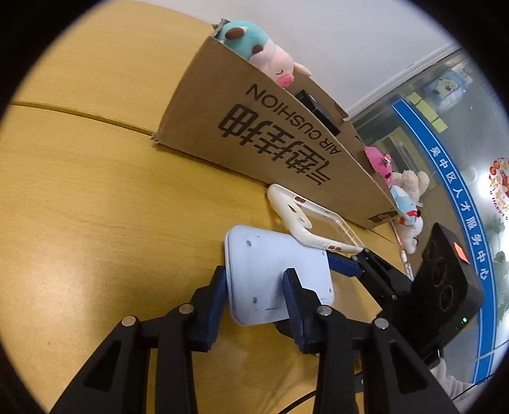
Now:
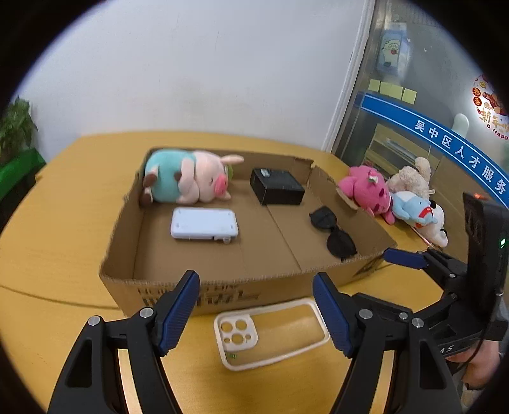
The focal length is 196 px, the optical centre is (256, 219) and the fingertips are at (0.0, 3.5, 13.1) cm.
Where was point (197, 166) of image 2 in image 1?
[275, 53]
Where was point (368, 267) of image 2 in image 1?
[379, 218]
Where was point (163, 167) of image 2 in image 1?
[251, 33]
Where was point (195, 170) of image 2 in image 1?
[273, 55]
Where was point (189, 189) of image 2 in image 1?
[261, 64]
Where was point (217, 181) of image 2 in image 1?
[284, 76]
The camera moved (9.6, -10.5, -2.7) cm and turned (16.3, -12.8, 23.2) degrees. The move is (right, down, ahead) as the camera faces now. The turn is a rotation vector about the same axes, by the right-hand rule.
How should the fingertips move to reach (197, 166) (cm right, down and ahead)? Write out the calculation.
Match in image 1: (275, 53)
Lens distortion: too large to triangulate
Estimated depth ≈ 31.9 cm
Right of the camera ≈ -10.1 cm
Down from the camera ≈ -9.2 cm
Offset = (right, down, depth) - fingertips = (-10.1, -9.2, 31.9) - (0.0, 3.5, 13.1) = (-10.1, -12.7, 18.8) cm
Between the fingers? no
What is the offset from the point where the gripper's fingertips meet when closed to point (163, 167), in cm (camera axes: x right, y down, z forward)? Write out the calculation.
Match in image 1: (251, 33)
Lens distortion: too large to triangulate
Estimated depth ≈ 28.1 cm
Right of the camera ≈ -14.7 cm
Down from the camera ≈ -8.4 cm
Offset = (right, down, depth) - fingertips = (-14.7, -8.4, 28.1) - (0.0, 3.5, 13.1) = (-14.7, -11.9, 15.0) cm
Between the fingers? no
